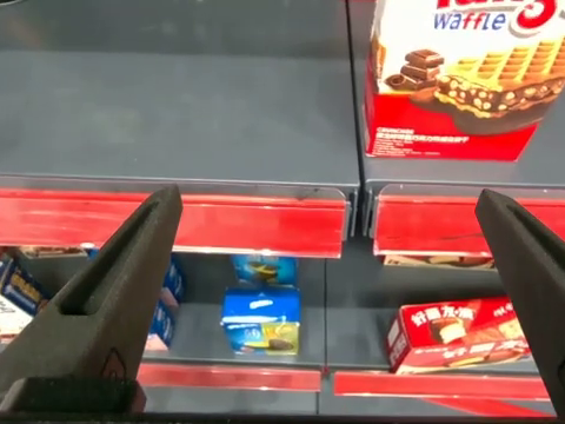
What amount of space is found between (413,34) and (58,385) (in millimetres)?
184

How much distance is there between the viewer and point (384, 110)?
209 mm

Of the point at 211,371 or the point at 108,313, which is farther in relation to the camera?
the point at 211,371

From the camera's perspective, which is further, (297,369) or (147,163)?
(297,369)

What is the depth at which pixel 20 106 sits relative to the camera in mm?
282

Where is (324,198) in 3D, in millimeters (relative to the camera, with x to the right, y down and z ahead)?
(25, -8, 223)

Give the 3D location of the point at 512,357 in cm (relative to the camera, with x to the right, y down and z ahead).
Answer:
(31.4, 19.8, 50.1)

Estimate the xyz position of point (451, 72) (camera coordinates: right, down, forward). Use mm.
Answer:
(85, -70, 186)

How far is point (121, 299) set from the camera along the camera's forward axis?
0.083 metres

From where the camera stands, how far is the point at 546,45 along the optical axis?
16.9 cm

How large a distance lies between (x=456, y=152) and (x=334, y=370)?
417mm

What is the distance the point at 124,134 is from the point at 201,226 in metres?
0.085

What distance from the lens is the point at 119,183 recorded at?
0.766 feet

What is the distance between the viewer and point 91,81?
0.297 metres

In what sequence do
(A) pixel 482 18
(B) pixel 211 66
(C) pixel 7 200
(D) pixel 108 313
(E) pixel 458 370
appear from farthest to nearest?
1. (E) pixel 458 370
2. (B) pixel 211 66
3. (C) pixel 7 200
4. (A) pixel 482 18
5. (D) pixel 108 313

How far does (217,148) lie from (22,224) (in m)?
0.132

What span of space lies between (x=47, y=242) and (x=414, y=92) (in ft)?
0.801

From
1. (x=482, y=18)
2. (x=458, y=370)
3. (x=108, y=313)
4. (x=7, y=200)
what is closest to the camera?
(x=108, y=313)

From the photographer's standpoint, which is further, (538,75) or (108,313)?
(538,75)

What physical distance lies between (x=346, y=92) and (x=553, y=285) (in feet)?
0.729

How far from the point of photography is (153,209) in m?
0.107

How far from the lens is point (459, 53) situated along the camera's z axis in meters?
0.178

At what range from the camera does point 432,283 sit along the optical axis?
607mm
